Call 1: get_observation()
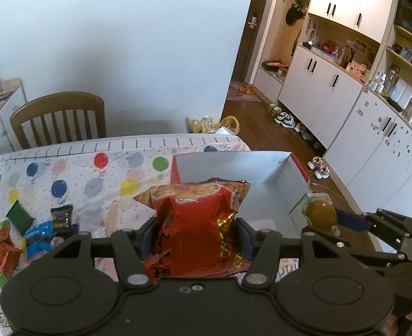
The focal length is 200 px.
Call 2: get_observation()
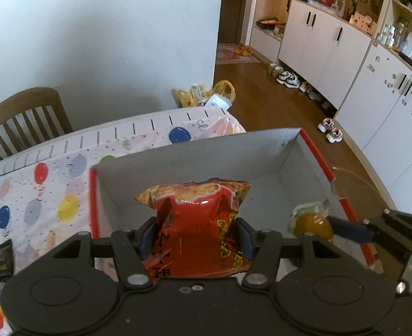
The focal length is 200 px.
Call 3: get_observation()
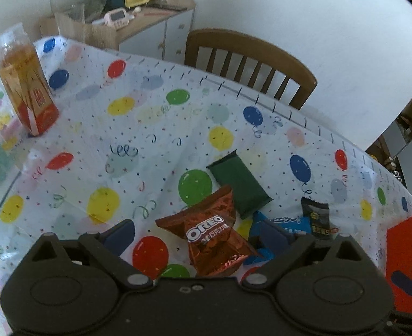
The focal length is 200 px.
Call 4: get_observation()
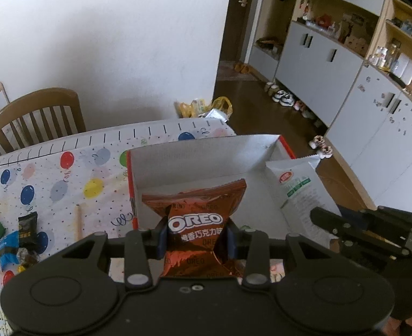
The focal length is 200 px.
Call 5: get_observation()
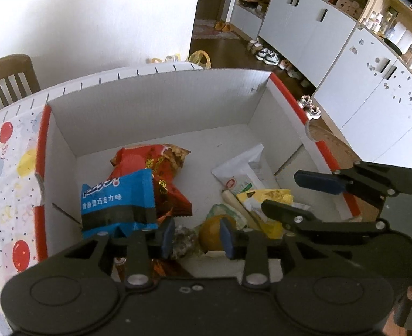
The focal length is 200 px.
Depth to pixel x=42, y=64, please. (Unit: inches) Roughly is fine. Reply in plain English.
The distance between the lens and pixel x=42, y=64 is 26in.
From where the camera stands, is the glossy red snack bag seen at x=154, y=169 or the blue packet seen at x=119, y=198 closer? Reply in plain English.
Between the glossy red snack bag seen at x=154, y=169 and the blue packet seen at x=119, y=198, the lens is nearest to the blue packet.
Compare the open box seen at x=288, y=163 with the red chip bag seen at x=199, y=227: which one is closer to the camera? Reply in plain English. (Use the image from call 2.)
Of the open box seen at x=288, y=163 and the red chip bag seen at x=199, y=227, the lower depth value goes to the red chip bag.
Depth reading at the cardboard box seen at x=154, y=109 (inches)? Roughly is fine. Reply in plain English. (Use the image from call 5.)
The camera sees the cardboard box seen at x=154, y=109 at a depth of 9in.
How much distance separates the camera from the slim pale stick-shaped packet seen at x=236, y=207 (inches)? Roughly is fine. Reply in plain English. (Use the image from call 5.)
The slim pale stick-shaped packet seen at x=236, y=207 appears at a camera distance of 9in.
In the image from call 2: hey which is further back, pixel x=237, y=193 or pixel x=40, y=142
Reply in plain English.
Comparing how far pixel x=237, y=193 and pixel x=40, y=142 are from the camera, the farther is pixel x=40, y=142.
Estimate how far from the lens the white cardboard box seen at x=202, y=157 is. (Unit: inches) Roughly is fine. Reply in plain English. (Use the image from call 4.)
From where the picture was taken, the white cardboard box seen at x=202, y=157 is about 14in away.
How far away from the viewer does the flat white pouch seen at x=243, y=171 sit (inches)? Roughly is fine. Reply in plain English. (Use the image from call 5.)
By my estimate, the flat white pouch seen at x=243, y=171 is 9in from the camera.
